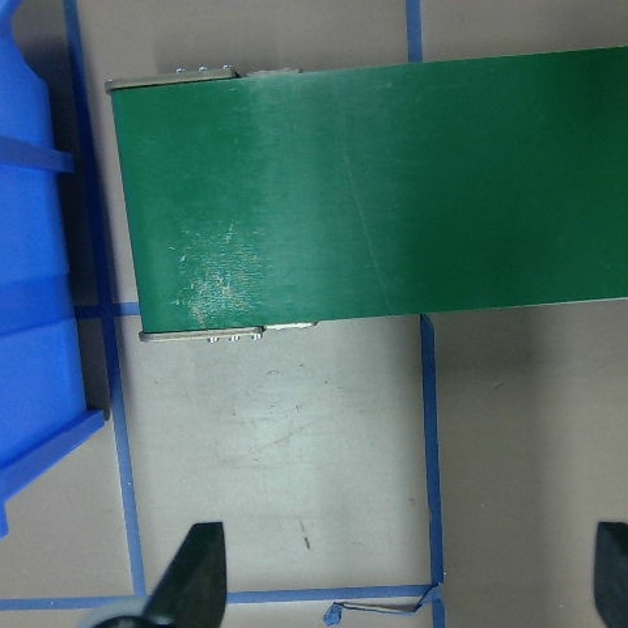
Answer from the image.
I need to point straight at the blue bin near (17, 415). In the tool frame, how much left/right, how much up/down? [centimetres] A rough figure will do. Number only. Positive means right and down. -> -23, 3
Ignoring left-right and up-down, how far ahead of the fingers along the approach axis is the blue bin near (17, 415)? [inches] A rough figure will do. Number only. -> 8
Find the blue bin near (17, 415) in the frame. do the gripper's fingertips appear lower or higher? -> lower
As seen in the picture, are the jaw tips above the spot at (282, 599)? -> yes
